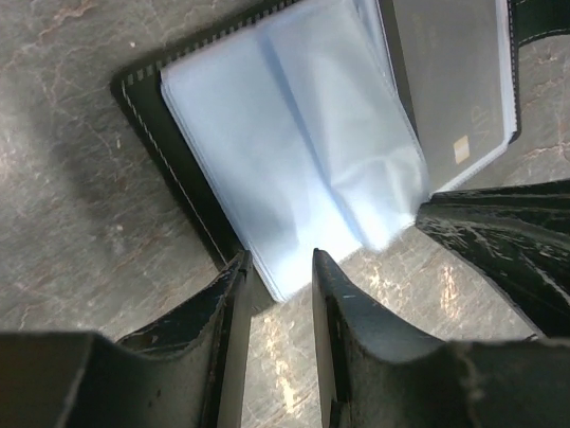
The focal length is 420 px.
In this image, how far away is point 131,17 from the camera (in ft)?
0.377

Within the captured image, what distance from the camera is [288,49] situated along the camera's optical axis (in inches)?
4.96

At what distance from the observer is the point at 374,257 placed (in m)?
0.191

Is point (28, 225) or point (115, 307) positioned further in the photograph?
point (115, 307)

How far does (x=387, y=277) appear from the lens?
0.657ft

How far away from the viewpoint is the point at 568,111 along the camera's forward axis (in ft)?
0.719

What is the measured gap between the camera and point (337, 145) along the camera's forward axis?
0.145 metres

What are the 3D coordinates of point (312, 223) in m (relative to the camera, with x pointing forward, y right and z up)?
(0.156, 0.010, -0.003)

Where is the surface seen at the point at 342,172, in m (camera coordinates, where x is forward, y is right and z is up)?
(0.149, 0.021, 0.015)

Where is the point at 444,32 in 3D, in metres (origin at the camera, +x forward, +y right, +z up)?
(0.152, 0.059, 0.068)

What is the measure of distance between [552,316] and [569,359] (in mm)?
121

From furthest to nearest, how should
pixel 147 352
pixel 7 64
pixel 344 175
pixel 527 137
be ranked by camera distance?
pixel 527 137 > pixel 344 175 > pixel 7 64 > pixel 147 352

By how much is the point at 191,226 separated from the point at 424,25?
11.0 centimetres

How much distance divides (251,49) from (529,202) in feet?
0.314

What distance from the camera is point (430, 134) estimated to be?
167 millimetres

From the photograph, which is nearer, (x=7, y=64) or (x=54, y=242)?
(x=7, y=64)

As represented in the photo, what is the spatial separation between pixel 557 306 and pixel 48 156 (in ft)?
0.535

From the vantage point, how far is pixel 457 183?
18.4cm

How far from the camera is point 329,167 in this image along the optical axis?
14.7 centimetres

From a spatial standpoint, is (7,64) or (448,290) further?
(448,290)

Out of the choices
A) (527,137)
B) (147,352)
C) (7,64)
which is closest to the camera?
(147,352)

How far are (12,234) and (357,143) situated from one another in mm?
114

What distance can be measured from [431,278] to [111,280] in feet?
0.510
